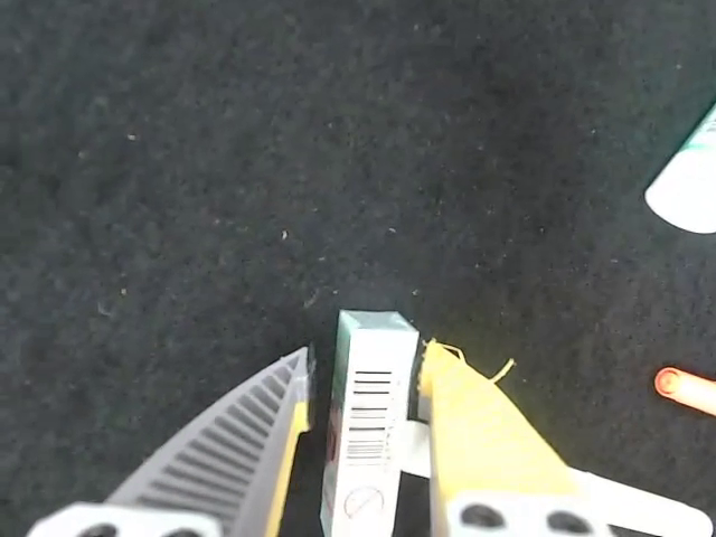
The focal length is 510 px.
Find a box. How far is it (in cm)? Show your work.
Pixel: (367, 425)
Edges: (329, 421), (404, 428)
Apparent size = √((404 − 329)² + (428 − 421)²) = 75 px
Actual size ≈ 1.8 cm
Depth = focal length × actual size ÷ apparent size = 510 × 1.8 ÷ 75 = 12.2 cm
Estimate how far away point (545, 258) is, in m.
0.151
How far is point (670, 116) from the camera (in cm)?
15.2
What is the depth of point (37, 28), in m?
0.100
